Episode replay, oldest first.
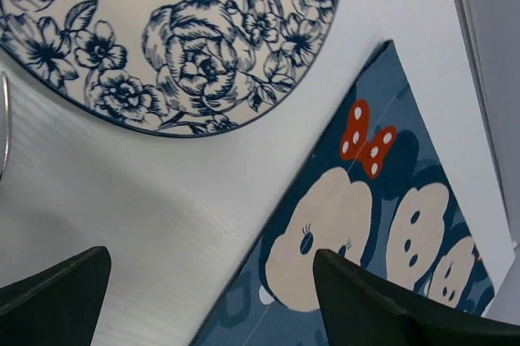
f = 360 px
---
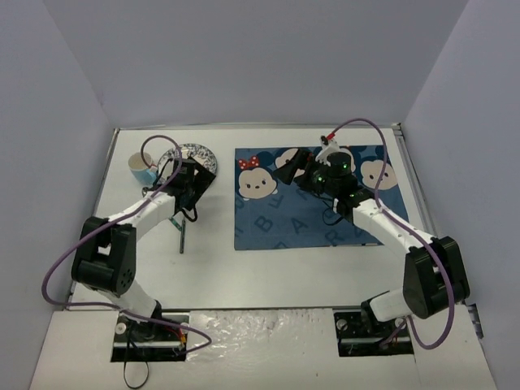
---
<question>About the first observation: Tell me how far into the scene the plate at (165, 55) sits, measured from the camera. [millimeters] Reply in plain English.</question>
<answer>Roughly 191 millimetres from the viewpoint.</answer>
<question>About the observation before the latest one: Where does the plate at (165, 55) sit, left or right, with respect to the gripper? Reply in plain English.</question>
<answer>From what I can see, left.</answer>
